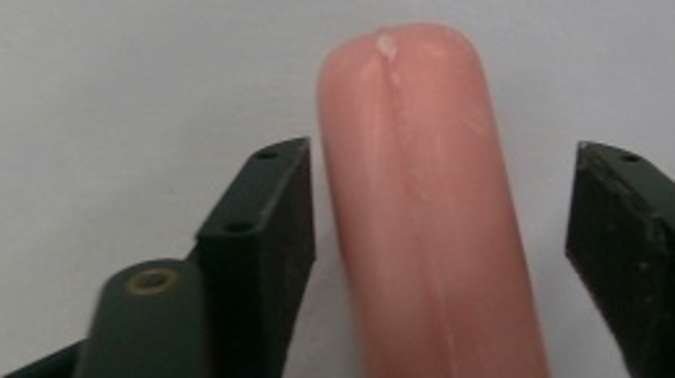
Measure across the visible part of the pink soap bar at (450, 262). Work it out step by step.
Actual size ≈ 2.8 cm
Endpoints: (350, 285), (521, 247)
Size in pixels = √((521 − 350)² + (285 − 247)²) = 175 px
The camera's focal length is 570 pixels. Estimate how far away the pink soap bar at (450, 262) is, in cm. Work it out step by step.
Distance = focal length × actual size ÷ size in pixels = 570 × 2.8 ÷ 175 = 9.1 cm
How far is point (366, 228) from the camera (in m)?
0.091
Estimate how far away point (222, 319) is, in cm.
7.8
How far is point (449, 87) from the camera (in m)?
0.093
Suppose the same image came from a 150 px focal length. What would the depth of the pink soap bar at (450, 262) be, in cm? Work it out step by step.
Distance = focal length × actual size ÷ size in pixels = 150 × 2.8 ÷ 175 = 2.4 cm
